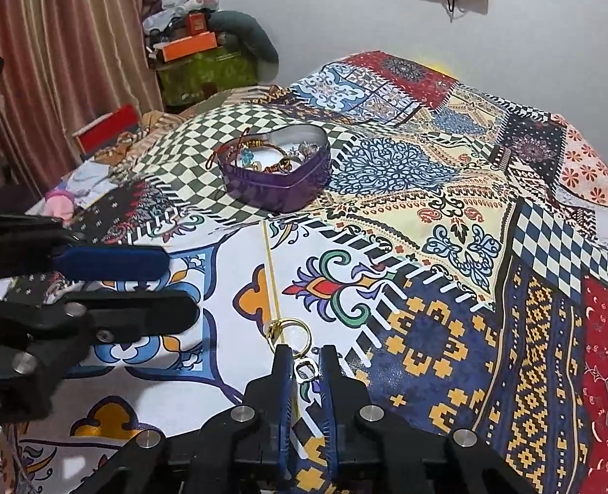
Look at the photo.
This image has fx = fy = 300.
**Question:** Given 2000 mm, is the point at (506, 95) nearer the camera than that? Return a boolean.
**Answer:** True

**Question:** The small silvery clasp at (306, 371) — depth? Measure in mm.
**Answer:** 114 mm.

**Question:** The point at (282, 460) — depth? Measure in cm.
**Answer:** 6.1 cm.

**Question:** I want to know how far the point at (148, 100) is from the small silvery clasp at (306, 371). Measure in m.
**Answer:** 1.958 m.

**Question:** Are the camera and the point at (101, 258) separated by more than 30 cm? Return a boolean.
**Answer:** False

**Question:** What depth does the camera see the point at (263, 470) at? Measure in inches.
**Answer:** 2.3 in.

